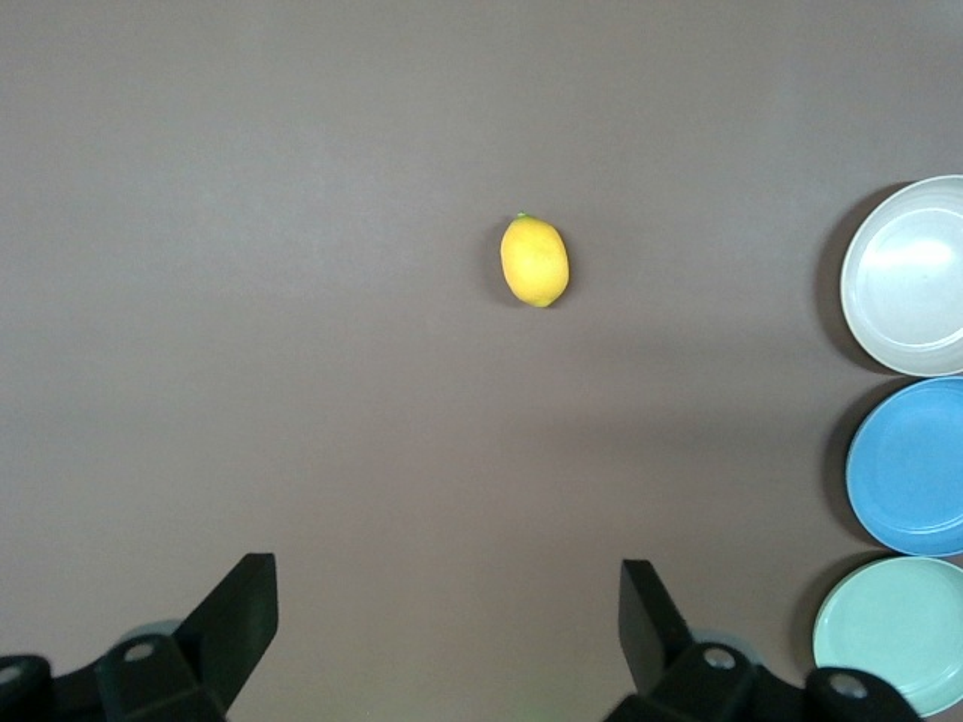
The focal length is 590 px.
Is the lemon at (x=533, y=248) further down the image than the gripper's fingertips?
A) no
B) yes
A
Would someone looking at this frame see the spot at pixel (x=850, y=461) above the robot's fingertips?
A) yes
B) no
A
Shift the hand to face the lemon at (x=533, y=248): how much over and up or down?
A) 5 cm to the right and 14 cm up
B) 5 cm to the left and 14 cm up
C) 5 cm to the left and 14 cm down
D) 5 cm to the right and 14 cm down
A
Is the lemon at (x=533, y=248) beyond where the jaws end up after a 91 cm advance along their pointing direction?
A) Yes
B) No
B
